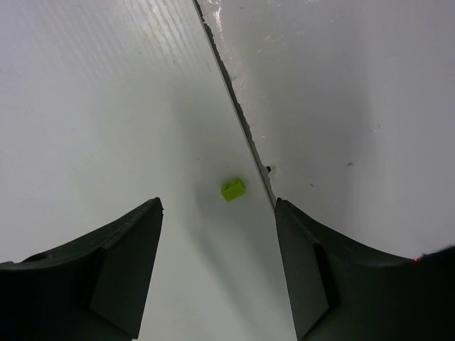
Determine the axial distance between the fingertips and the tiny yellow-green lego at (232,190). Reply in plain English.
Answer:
1.4 in ahead.
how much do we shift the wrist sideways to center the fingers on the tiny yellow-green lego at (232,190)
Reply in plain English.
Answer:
0.4 in to the right to line up with the tiny yellow-green lego at (232,190).
